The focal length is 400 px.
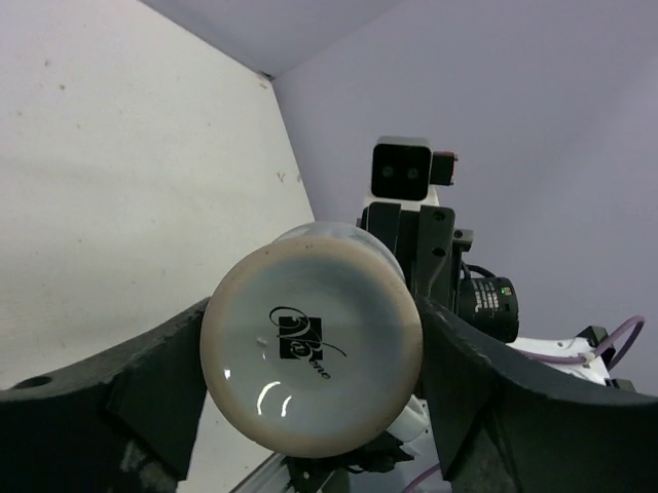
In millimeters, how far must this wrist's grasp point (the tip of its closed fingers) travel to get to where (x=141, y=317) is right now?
352

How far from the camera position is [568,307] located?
0.765m

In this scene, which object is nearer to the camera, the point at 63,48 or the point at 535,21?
the point at 63,48

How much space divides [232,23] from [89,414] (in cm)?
85.4

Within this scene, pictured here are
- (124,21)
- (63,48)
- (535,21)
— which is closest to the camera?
(63,48)

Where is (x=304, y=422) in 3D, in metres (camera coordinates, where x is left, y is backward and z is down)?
(0.009, -0.122, 0.053)

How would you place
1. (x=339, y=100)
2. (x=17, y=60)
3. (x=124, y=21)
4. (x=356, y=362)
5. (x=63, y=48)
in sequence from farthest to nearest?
(x=339, y=100) > (x=124, y=21) > (x=63, y=48) > (x=17, y=60) > (x=356, y=362)

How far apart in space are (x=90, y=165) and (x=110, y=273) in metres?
0.127

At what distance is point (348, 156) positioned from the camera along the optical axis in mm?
934

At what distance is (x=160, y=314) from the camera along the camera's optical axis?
0.456 meters

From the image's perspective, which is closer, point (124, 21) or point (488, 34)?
point (124, 21)

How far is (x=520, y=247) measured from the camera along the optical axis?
0.794 metres

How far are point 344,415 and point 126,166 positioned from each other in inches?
18.49

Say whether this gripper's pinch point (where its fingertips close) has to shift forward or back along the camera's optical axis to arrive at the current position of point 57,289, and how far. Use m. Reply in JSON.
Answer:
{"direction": "forward", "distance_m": 0.219}

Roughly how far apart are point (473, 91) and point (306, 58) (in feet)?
1.321

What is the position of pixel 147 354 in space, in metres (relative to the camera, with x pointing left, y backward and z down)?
(0.048, -0.101, 0.027)

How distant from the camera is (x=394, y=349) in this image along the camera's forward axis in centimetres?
12.2

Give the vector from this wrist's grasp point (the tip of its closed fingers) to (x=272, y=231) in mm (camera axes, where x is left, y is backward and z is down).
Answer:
(104, -574, -57)

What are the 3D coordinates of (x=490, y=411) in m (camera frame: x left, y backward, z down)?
(-0.034, -0.087, 0.035)

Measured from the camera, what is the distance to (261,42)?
0.854 meters

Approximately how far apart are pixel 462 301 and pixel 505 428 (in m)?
0.245

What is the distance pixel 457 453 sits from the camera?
111 mm

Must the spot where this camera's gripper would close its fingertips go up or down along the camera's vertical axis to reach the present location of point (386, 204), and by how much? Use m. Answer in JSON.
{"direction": "up", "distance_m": 0.054}

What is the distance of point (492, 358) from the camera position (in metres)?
0.093

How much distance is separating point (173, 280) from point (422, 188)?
0.338 meters

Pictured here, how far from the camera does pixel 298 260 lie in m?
0.118
